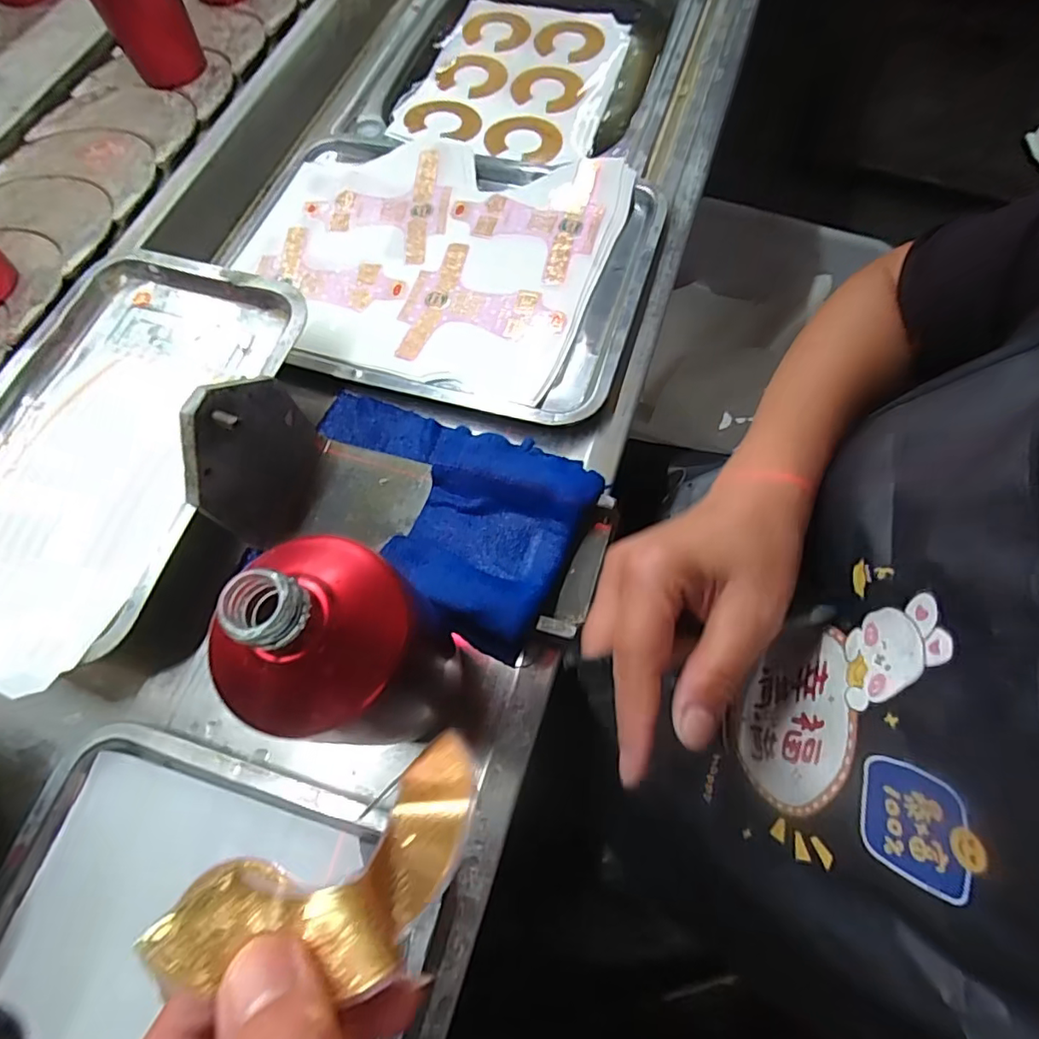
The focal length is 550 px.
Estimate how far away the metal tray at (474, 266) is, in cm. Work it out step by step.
Opposite edges: (230, 263), (651, 263)
Physical size: about 38.6 cm
Size in pixels = 651 - 230 = 421 px
Distance = focal length * physical size / size in pixels = 550 * 38.6 / 421 = 50.4 cm
